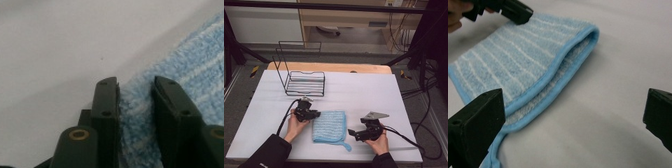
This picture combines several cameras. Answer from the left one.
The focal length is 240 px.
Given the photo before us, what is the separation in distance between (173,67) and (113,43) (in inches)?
1.54

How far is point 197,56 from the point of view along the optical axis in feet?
0.344

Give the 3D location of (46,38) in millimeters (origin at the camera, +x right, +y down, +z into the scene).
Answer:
(-34, -23, 119)

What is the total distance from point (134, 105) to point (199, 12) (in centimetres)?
9.6

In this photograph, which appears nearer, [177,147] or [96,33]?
[177,147]

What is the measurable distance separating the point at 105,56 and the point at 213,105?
0.058 meters

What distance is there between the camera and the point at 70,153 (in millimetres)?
60

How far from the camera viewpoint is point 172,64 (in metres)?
0.104

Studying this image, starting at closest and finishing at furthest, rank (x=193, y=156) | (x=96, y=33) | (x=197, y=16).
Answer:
(x=193, y=156), (x=96, y=33), (x=197, y=16)

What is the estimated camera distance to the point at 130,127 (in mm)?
90

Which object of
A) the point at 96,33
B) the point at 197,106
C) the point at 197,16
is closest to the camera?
the point at 197,106

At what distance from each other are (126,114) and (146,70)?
0.022 m

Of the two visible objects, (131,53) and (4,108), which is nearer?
(4,108)

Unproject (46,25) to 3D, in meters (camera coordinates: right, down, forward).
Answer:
(-0.034, -0.030, 0.122)

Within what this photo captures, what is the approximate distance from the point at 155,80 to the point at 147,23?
0.180 ft

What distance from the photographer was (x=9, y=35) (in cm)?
11.5

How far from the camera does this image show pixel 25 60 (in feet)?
0.368

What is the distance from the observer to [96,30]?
129mm

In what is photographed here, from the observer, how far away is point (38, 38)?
0.118 m

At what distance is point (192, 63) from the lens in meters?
0.104

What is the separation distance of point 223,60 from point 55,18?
85 mm

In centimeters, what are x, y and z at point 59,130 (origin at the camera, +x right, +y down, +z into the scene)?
(-2.3, 2.1, 10.4)
